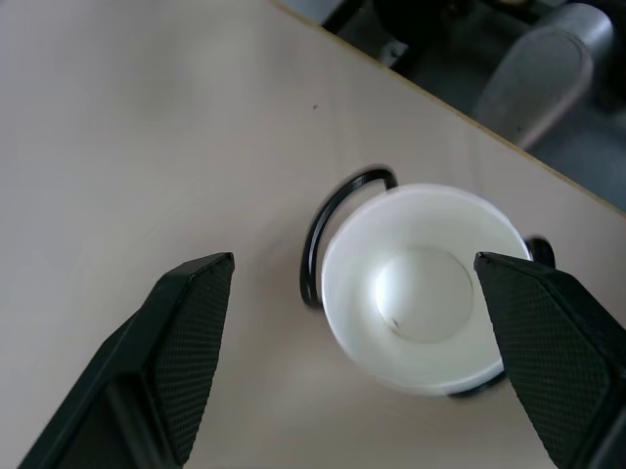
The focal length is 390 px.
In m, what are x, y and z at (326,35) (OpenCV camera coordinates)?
(0.011, -0.165, 0.314)

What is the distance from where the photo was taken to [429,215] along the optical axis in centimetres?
18.2

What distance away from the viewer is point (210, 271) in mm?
86

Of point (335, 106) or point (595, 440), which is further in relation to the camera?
point (335, 106)

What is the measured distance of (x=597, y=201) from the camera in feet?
0.800

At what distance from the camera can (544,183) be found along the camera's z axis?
253 millimetres

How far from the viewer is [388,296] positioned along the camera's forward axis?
233 millimetres

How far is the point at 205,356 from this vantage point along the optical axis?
3.15 inches

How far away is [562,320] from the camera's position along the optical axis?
0.068 metres

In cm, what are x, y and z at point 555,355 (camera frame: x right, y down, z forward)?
(4.4, 2.2, 7.0)

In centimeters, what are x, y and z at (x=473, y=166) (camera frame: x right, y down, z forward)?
(11.1, -4.8, 26.6)

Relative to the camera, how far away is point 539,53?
391mm

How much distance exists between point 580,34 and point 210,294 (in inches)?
17.23

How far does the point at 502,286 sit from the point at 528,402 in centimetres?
2.6

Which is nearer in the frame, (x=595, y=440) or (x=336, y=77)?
(x=595, y=440)

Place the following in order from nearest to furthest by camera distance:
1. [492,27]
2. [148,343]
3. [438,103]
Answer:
[148,343] < [438,103] < [492,27]

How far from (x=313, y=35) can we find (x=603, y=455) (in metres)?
0.328

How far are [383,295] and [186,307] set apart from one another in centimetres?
17.6

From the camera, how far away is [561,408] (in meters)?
0.069

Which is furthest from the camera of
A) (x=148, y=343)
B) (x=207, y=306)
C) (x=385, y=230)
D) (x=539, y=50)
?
(x=539, y=50)

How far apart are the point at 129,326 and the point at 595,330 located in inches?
3.09

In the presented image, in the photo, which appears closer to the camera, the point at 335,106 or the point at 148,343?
the point at 148,343
